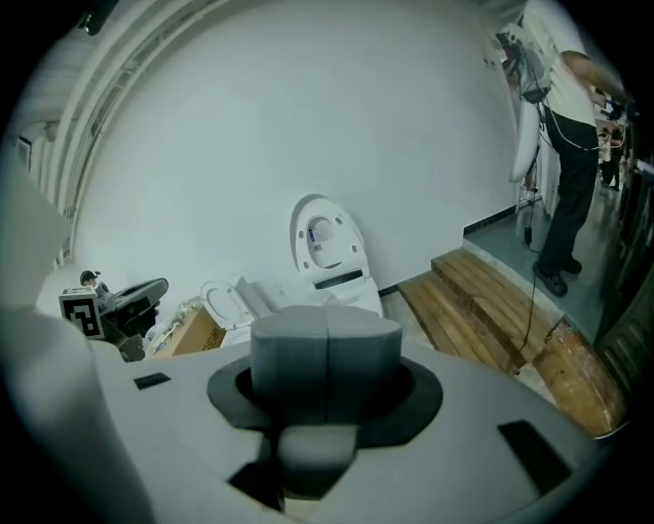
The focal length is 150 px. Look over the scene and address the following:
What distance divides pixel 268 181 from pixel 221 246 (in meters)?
0.583

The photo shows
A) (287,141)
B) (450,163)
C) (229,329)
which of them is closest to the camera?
(287,141)

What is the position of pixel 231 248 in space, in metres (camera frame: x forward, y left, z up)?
(1.017, 0.690, 0.098)

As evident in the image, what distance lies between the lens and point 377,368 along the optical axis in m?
0.060

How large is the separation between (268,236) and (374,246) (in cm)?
74.4

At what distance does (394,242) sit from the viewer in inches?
43.03

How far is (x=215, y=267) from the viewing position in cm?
107.5

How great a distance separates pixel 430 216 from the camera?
1.005 meters

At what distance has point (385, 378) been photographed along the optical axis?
61 mm

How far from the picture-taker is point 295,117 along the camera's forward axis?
67.4cm

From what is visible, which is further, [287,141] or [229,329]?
[229,329]

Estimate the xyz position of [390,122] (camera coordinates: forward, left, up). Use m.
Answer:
(0.706, -0.385, 0.840)

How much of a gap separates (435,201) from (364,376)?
128.2cm

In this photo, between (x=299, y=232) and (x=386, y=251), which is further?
(x=386, y=251)

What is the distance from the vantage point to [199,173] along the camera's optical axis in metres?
0.756

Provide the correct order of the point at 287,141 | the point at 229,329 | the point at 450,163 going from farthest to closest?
the point at 229,329 > the point at 450,163 > the point at 287,141

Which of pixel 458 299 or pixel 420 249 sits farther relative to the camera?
pixel 420 249

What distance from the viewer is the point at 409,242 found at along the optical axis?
1099 millimetres

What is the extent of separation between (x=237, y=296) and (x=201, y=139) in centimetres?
105.3

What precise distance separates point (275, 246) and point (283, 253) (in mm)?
76

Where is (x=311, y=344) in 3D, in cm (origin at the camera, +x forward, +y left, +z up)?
(5.7, 0.6, -3.2)

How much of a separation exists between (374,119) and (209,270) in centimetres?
157.7

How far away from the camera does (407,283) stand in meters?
1.257
